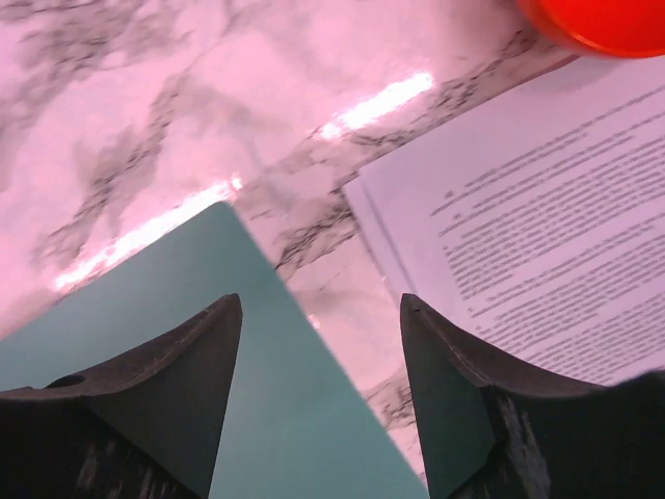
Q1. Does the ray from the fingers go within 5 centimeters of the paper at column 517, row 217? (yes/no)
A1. No

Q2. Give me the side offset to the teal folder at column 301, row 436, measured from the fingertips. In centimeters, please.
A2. 1.5 centimeters to the left

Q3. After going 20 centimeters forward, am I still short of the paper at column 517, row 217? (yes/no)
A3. No

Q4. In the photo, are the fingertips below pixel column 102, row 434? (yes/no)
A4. No

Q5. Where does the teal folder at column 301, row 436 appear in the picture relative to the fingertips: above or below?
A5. Below

